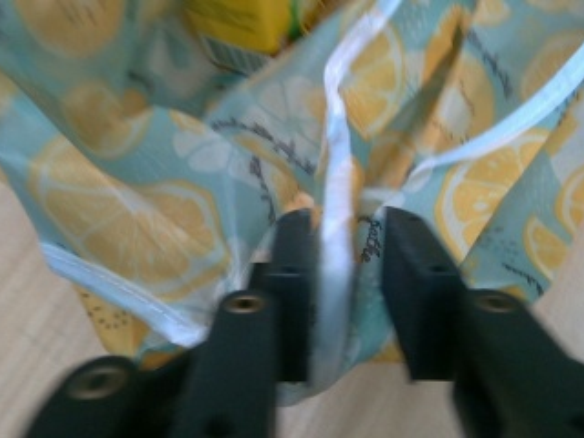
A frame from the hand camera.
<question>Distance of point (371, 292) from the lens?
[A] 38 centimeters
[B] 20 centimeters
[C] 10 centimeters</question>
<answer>C</answer>
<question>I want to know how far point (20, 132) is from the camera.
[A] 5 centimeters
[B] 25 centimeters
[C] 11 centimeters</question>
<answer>C</answer>
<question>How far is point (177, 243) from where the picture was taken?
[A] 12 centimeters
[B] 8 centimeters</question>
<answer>A</answer>
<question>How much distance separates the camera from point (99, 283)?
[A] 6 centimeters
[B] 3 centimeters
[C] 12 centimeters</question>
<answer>C</answer>
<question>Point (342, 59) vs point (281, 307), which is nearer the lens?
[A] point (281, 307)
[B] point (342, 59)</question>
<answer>A</answer>
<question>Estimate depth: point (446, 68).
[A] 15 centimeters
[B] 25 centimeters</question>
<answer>A</answer>
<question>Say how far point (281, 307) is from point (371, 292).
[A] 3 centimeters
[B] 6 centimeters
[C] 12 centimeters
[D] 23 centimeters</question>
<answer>A</answer>
